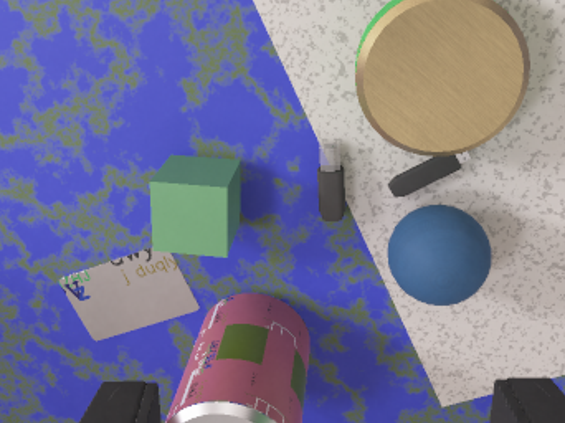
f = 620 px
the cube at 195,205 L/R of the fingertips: Left.
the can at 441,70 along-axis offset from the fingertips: 201 millimeters.
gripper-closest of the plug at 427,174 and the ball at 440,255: The ball.
